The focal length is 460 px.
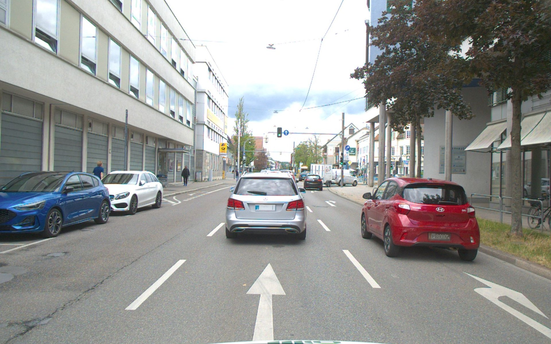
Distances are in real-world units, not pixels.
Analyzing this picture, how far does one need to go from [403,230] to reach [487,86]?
4575 millimetres

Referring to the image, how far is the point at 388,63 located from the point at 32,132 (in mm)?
14584

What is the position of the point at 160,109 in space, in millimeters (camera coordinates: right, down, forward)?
(-8751, -4191, 33835)

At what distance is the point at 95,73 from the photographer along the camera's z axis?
2209cm

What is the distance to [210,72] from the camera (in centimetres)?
5811

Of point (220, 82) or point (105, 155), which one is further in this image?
point (220, 82)

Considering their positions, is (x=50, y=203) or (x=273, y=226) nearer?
(x=273, y=226)

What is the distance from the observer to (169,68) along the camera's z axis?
35.8 meters

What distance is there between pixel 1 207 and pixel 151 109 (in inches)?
858

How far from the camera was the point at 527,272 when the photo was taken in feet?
25.6

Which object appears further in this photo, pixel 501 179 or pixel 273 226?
pixel 501 179

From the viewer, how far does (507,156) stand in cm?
2020

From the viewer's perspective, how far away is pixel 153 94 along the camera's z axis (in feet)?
105

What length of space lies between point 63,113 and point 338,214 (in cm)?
1277

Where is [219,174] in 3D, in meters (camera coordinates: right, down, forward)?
(-8.90, 0.75, 68.50)

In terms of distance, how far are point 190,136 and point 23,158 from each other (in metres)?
27.7

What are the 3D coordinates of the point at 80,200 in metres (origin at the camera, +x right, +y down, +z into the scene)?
(-5.05, 0.76, 11.71)

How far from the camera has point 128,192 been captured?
15765 millimetres

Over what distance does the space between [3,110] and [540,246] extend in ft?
53.9

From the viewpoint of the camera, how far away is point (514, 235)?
11.1 m

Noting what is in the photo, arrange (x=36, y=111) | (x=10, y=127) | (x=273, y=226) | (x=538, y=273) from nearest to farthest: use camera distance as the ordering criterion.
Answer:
1. (x=538, y=273)
2. (x=273, y=226)
3. (x=10, y=127)
4. (x=36, y=111)

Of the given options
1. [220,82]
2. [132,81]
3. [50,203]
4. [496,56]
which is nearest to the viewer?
[50,203]

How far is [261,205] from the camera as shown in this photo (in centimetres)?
948
